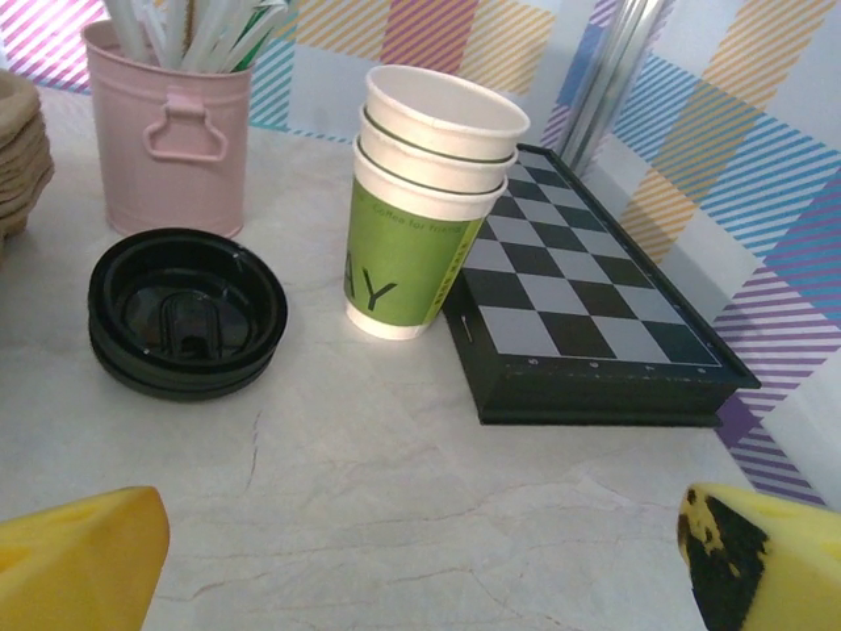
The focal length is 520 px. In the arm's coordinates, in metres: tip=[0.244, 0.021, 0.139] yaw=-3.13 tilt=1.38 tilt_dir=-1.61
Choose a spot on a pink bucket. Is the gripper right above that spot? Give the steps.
Pink bucket: pixel (172, 125)
Going straight down, the gripper lands: below the image
Error right in the image ≈ -0.134 m
Error up in the image ≈ 0.247 m
Image right, in the arm's axes = (cos(yaw), sin(yaw)) = (cos(-3.13), sin(-3.13)) = (-1.000, -0.012)
Image up, in the arm's axes = (-sin(yaw), cos(yaw)) = (0.012, -1.000)
Move = error right × image right + error up × image up = -0.134 × (-1.000, -0.012) + 0.247 × (0.012, -1.000) = (0.137, -0.245) m
New position = tip + move = (0.244, 0.021) + (0.137, -0.245) = (0.381, -0.224) m
Distance to move = √(0.137² + (-0.245)²) = 0.281 m
Lined up (within 0.02 m)? 0.281 ≥ 0.02, so no
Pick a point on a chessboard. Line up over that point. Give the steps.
Chessboard: pixel (591, 330)
Going straight down, the gripper lands: below the image
Error right in the image ≈ 0.135 m
Error up in the image ≈ 0.201 m
Image right, in the arm's axes = (cos(yaw), sin(yaw)) = (cos(-3.13), sin(-3.13)) = (-1.000, -0.012)
Image up, in the arm's axes = (-sin(yaw), cos(yaw)) = (0.012, -1.000)
Move = error right × image right + error up × image up = 0.135 × (-1.000, -0.012) + 0.201 × (0.012, -1.000) = (-0.133, -0.203) m
New position = tip + move = (0.244, 0.021) + (-0.133, -0.203) = (0.111, -0.182) m
Distance to move = √((-0.133)² + (-0.203)²) = 0.243 m
Lined up already (within 0.02 m)? 0.243 ≥ 0.02, so no
